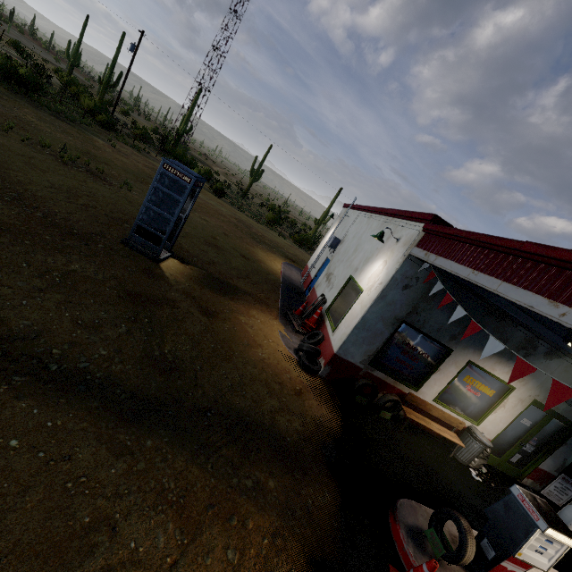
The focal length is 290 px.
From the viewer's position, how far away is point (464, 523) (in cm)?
439

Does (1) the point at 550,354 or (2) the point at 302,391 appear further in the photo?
(1) the point at 550,354

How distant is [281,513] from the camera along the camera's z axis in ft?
13.0

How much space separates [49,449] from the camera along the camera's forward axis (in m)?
3.10

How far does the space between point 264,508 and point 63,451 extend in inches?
100

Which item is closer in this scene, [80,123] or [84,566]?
[84,566]

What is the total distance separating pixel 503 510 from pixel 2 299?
843 centimetres

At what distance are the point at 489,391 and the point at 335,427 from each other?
512 cm

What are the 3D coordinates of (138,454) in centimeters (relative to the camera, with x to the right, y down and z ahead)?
(-182, 209, 355)

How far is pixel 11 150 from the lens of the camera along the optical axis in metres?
9.53

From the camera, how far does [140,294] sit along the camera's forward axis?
21.6 feet

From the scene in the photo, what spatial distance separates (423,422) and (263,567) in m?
6.12

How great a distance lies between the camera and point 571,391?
2.99 meters

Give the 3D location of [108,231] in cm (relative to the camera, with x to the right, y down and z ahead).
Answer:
(-518, -158, 834)

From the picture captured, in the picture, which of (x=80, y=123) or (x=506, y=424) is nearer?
(x=506, y=424)

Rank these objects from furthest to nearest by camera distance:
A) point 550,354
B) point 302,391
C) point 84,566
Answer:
point 550,354, point 302,391, point 84,566

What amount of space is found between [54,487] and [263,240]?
19.0 metres

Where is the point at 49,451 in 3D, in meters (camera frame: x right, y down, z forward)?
(-2.55, 1.79, 3.08)

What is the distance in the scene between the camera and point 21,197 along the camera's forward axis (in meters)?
7.29

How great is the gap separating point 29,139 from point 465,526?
58.1ft

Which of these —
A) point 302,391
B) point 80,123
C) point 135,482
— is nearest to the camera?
point 135,482

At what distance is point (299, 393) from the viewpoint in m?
6.59

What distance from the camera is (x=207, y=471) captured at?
3.84m
